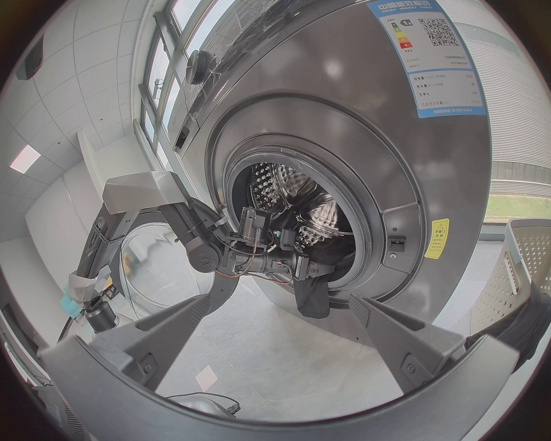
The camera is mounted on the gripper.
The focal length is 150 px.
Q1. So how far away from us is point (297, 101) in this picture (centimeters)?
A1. Approx. 13.0 cm

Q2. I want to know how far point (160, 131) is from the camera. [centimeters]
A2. Approx. 188.8 cm

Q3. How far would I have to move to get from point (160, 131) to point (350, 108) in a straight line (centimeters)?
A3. Approx. 301.6 cm

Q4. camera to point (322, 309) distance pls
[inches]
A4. Approx. 11.8 in

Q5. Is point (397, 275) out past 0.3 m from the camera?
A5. No

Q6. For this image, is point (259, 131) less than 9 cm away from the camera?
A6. No

